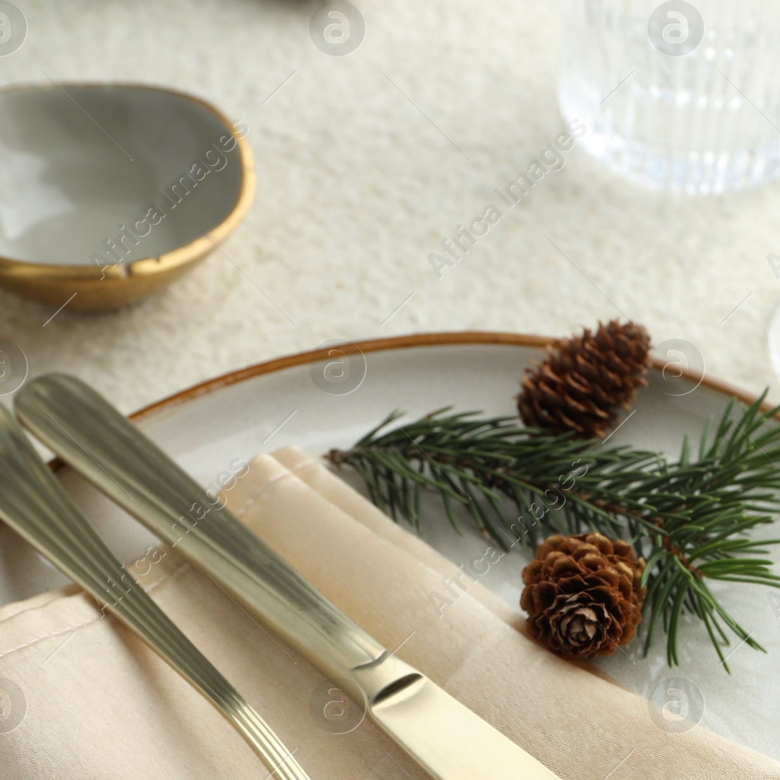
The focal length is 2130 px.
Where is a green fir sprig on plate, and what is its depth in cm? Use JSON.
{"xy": [607, 500], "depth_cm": 44.2}
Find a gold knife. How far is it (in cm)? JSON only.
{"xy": [466, 763], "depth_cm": 37.9}
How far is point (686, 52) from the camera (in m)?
0.545
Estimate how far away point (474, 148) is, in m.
0.590
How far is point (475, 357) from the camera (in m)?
0.477
